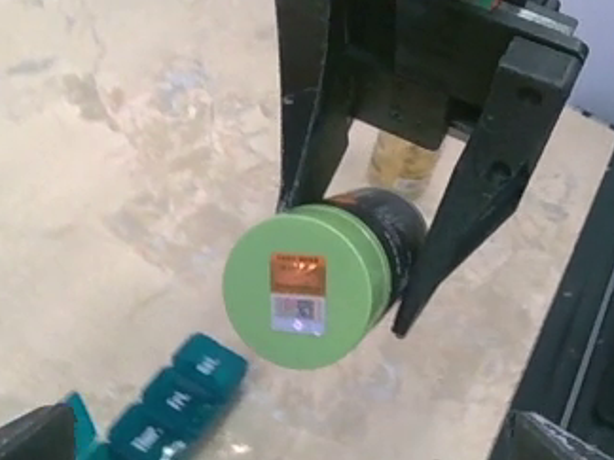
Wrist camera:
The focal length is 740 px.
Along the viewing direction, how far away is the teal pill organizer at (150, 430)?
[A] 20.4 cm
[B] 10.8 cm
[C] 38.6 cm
[C] 38.6 cm
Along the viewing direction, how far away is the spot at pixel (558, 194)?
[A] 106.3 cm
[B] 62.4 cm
[B] 62.4 cm
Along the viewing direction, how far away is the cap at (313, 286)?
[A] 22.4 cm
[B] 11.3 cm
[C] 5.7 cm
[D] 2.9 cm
[A] 22.4 cm
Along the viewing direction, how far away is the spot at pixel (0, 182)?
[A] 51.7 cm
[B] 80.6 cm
[A] 51.7 cm
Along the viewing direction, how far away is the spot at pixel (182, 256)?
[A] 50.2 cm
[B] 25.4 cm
[A] 50.2 cm
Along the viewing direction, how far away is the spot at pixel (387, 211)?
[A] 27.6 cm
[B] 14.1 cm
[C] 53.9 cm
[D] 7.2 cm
[A] 27.6 cm
